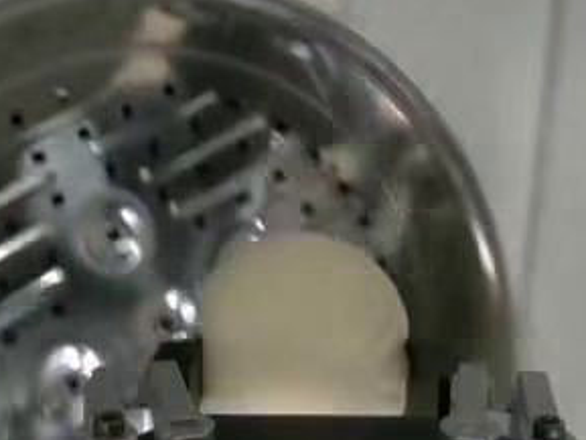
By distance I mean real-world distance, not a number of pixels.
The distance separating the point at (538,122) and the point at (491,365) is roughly 36 cm.
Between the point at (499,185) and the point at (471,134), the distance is 5 cm.
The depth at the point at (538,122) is 59 cm.
